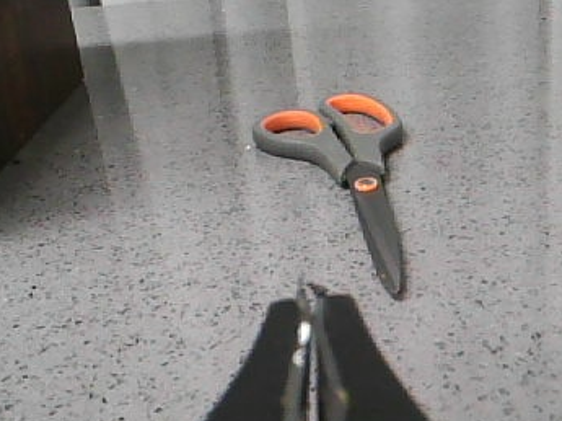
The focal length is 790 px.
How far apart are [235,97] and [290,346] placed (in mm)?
438

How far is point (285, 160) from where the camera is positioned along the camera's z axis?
42.1cm

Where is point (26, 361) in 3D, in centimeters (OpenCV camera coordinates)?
(-8.9, 5.2, 29.1)

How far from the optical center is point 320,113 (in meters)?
0.46

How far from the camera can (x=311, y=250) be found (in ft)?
1.10

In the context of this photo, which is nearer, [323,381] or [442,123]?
[323,381]

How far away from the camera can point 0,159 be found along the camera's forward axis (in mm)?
447

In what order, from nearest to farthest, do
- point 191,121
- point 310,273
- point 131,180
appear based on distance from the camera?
1. point 310,273
2. point 131,180
3. point 191,121

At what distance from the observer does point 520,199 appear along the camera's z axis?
353 mm

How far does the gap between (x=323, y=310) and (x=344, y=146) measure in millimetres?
314

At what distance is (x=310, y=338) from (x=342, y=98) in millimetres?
378

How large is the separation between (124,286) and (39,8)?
0.26 meters

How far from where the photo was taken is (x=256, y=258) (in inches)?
13.20

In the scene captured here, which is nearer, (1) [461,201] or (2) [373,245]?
(2) [373,245]

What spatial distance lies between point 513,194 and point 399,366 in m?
0.13

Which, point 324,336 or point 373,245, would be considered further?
point 373,245

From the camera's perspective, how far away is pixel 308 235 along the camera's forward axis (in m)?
0.35

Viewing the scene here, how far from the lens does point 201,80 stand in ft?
1.84

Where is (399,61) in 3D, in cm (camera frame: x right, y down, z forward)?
(8.5, -10.6, 55.8)

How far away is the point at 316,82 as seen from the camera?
1.747 feet

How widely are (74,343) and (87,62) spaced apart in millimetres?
382

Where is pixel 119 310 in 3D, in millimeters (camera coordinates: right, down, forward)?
(-61, 38, 312)

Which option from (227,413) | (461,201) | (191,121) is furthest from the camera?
(191,121)
